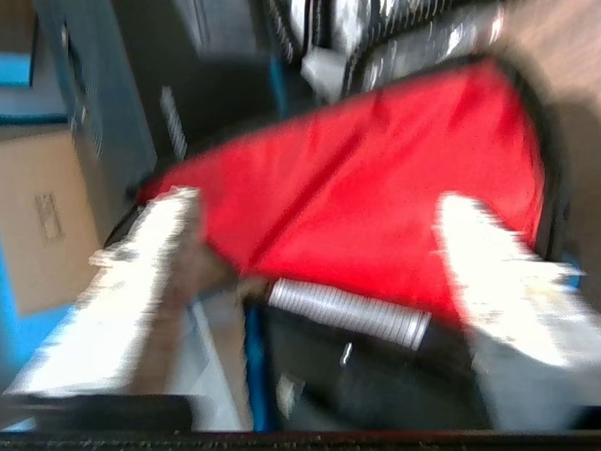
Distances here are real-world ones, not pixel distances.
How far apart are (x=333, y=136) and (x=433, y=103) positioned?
2.81 inches

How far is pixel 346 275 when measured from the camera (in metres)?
0.352

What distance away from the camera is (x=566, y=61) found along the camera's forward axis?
1.072 ft

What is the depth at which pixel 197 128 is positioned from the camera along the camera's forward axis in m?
0.368

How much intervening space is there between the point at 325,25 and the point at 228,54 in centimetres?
10.8

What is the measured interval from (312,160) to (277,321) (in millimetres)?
197

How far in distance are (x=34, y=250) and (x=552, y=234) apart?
1.815 feet

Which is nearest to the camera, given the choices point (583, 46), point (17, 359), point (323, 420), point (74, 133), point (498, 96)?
point (498, 96)

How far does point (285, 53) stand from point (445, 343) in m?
0.346

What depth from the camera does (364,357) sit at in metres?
0.344

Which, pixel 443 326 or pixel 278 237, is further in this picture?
pixel 278 237

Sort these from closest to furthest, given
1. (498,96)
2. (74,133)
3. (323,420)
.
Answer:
1. (498,96)
2. (323,420)
3. (74,133)

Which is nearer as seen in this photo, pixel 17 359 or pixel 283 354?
pixel 283 354

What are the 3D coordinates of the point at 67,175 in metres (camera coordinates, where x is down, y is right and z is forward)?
(-0.069, -0.320, 0.543)

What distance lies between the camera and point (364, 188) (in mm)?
319

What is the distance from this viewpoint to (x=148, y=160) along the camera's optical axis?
35.1 centimetres

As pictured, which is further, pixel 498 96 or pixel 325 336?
pixel 325 336

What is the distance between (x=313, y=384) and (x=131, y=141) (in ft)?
0.963

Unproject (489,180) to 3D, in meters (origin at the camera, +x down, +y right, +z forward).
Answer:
(-0.029, 0.123, 0.267)

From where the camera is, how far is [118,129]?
1.304 feet

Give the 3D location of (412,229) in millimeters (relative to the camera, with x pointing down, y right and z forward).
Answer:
(3, 83, 307)

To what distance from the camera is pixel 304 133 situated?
304 millimetres

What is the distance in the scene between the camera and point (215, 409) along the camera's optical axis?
36.24 inches
